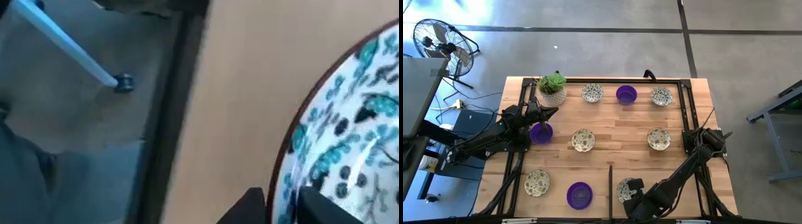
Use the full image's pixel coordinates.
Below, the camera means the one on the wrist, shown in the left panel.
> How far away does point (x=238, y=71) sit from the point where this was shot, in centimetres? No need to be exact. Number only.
18
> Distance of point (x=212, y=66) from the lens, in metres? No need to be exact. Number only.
0.18
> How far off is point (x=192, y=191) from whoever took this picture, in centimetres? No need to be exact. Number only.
18
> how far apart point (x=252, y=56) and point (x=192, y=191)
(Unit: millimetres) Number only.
76
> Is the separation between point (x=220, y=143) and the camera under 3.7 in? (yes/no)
No.
